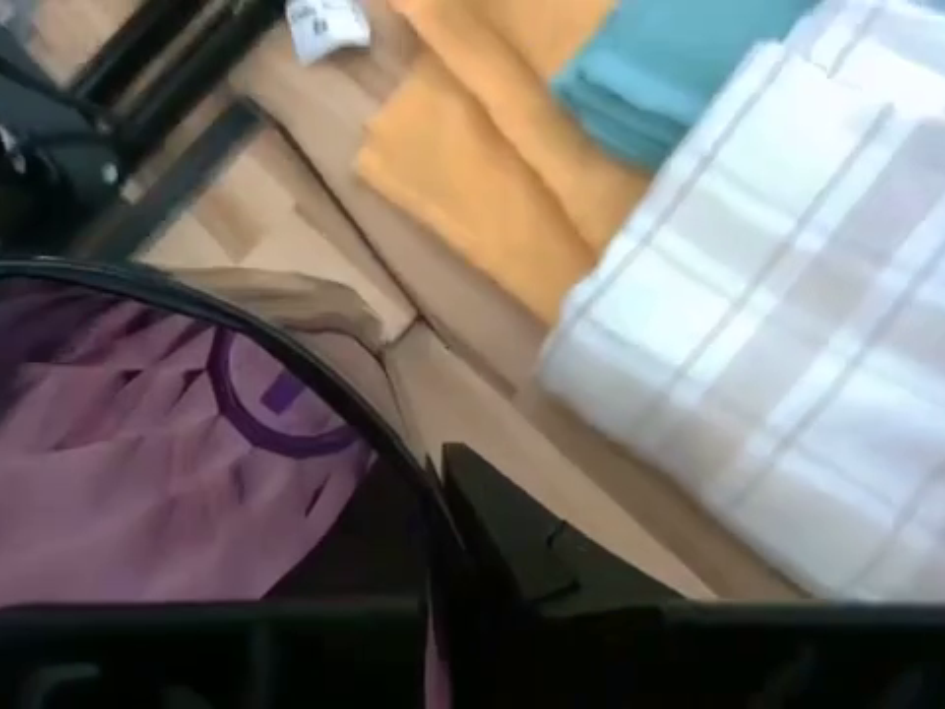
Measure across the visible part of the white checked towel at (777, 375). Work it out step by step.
Actual size ~ 18.3 cm
Edges: (777, 42), (777, 566)
Apparent size = 566 - 42 = 524 px
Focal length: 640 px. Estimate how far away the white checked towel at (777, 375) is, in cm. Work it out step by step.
Depth = focal length * actual size / apparent size = 640 * 18.3 / 524 = 22.4 cm
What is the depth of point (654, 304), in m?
0.22
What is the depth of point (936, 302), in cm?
20.1
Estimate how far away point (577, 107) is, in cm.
28.2
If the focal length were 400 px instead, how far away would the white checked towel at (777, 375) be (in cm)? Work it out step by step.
Depth = focal length * actual size / apparent size = 400 * 18.3 / 524 = 14.0 cm
